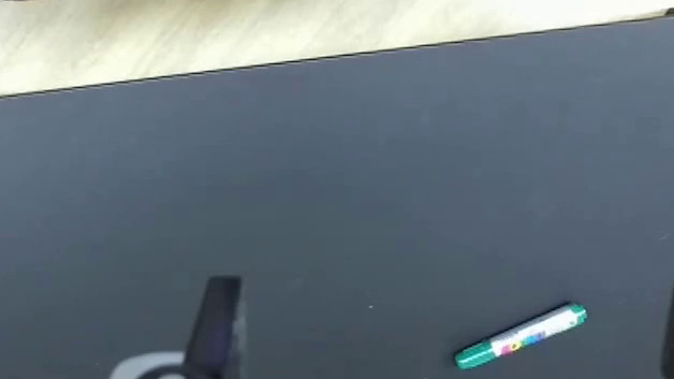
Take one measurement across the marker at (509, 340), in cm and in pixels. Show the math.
Real size ≈ 12.2 cm
Edges: (455, 363), (585, 309)
Size in the image = √((585 - 455)² + (363 - 309)²) = 141 px
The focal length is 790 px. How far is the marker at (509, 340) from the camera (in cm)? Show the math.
Depth = focal length · real size / size in the image = 790 · 12.2 / 141 = 68.4 cm
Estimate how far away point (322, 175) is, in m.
0.651
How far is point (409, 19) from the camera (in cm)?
137.3
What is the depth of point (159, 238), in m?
0.652
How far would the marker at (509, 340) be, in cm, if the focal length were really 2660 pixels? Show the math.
Depth = focal length · real size / size in the image = 2660 · 12.2 / 141 = 230.2 cm
